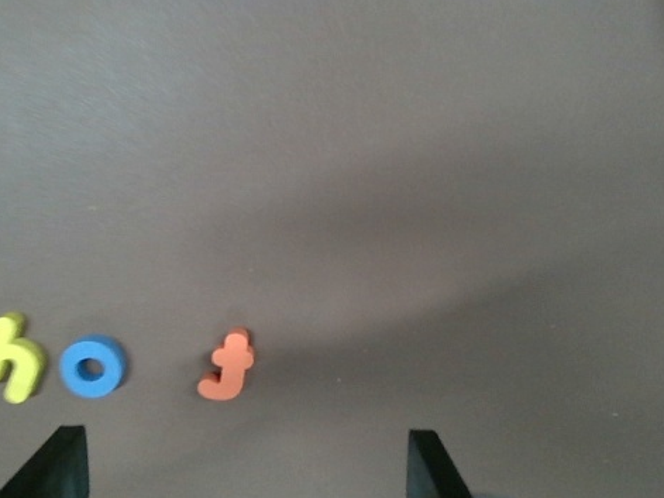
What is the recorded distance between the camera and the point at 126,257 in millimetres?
217

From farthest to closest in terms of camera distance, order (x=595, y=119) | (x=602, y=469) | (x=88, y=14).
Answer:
(x=602, y=469), (x=595, y=119), (x=88, y=14)

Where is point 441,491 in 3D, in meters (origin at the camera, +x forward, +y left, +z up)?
(0.119, -0.023, -0.052)

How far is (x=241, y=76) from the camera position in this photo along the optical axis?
0.21 meters

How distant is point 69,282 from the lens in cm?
21.7

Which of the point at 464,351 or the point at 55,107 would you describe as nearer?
the point at 55,107

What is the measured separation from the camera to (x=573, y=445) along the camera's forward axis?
25.1cm

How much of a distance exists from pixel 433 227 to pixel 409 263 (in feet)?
0.06

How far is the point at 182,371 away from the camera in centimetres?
22.8

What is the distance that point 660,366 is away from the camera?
9.75 inches

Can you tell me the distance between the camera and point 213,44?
205 millimetres

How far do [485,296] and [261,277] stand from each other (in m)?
0.09

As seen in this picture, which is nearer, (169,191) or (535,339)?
(169,191)

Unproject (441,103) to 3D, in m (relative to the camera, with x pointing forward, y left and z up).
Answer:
(0.218, -0.043, 0.057)

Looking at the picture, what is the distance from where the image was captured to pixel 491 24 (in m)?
0.21

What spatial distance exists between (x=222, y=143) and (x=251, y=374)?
9.7 centimetres

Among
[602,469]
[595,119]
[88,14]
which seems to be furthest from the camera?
[602,469]

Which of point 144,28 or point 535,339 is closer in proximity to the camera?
point 144,28

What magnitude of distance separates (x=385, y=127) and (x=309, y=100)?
3.2 centimetres

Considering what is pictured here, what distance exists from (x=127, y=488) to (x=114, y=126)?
0.16 metres

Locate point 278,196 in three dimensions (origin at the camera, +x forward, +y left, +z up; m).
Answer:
(0.218, 0.022, 0.021)

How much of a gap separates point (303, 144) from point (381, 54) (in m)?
0.05

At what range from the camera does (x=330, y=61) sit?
0.21 meters
